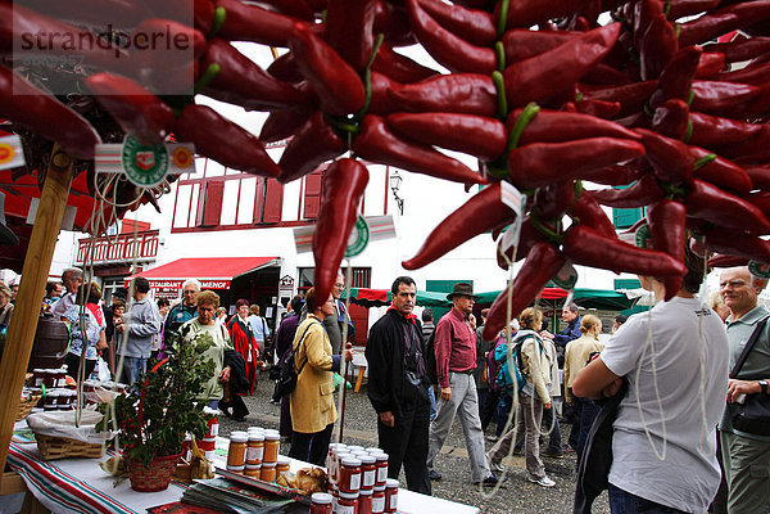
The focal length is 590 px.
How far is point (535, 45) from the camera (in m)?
1.47
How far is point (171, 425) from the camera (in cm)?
246.1
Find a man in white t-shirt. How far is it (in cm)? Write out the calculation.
Pixel: (665, 400)
Edge pixels: (657, 510), (688, 251)
Apparent size = √((688 − 657)² + (510 − 251)²) = 261 px
Actual size ≈ 108.4 cm
Distance from the camera = focal length × actual size ÷ apparent size = 590 × 108.4 ÷ 261 = 245.0 cm
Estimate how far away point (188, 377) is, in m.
2.54
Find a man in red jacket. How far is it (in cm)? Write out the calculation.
Pixel: (458, 386)
Edge pixels: (456, 285), (474, 483)
Apparent size = √((474 − 456)² + (483 − 285)²) = 199 px
Actual size ≈ 168.2 cm
Distance from the camera = focal length × actual size ÷ apparent size = 590 × 168.2 ÷ 199 = 498.7 cm
